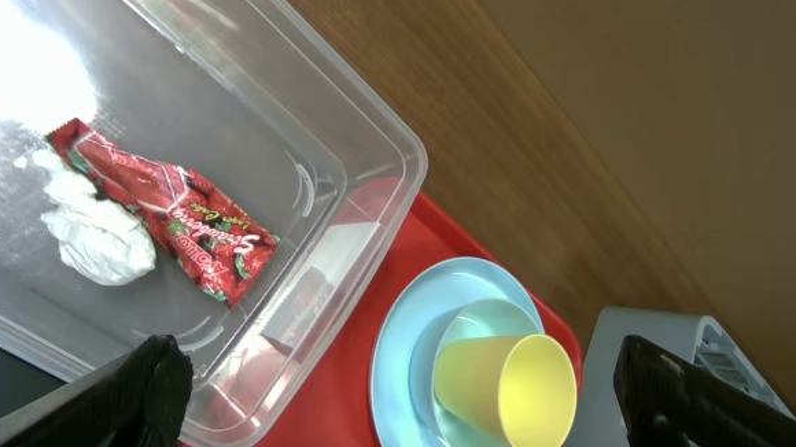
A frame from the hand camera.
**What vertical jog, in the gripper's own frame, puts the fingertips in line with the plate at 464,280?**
down by 15.8 centimeters

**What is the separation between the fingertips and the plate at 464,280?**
~29.7 centimeters

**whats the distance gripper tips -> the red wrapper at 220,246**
~21.1 centimeters

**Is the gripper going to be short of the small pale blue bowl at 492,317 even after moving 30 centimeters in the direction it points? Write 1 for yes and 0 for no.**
0

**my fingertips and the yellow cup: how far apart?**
~23.1 centimeters

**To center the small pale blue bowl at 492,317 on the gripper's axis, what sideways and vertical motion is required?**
right by 7.1 centimeters, down by 16.5 centimeters

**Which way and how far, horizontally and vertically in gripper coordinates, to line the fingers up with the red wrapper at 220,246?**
left by 11.2 centimeters, down by 7.3 centimeters

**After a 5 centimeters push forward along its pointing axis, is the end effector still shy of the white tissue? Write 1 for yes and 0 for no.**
1

